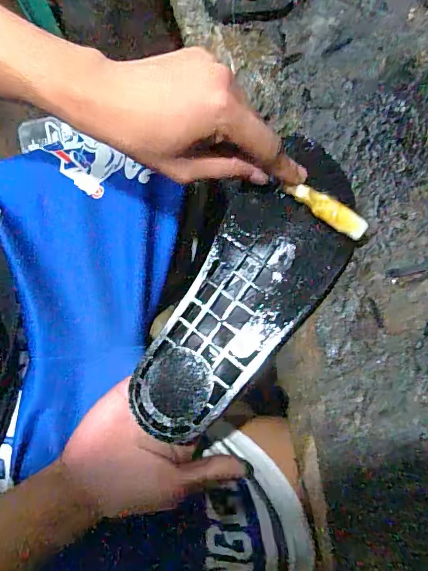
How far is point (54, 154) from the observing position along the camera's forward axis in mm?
423

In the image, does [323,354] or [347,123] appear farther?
[347,123]

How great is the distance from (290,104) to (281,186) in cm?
9.5

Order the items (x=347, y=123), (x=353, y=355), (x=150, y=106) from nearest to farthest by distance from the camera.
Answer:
(x=150, y=106) → (x=353, y=355) → (x=347, y=123)

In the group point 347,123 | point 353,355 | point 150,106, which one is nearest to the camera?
point 150,106

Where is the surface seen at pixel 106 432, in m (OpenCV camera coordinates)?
(-0.083, 0.114, 0.321)

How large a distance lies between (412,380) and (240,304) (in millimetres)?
134

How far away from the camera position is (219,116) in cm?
25.5

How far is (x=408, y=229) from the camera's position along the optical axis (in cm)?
32.9

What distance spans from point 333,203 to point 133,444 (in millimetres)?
235

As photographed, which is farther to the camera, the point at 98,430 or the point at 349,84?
the point at 349,84

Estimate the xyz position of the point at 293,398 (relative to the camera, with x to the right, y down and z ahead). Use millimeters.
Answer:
(59, 85, 310)

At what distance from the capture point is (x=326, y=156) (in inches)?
13.43

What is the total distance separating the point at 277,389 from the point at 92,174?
277mm

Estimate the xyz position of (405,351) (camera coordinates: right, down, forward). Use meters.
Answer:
(0.139, 0.048, 0.302)

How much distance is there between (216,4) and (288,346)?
31.1cm

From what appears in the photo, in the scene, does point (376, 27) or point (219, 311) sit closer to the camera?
point (219, 311)

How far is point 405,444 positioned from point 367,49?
33.3 centimetres

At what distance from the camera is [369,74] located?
0.366 metres

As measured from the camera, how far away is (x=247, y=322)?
0.314 meters

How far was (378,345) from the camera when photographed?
306 millimetres

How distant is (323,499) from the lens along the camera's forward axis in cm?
29.9

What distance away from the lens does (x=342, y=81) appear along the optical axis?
363 millimetres
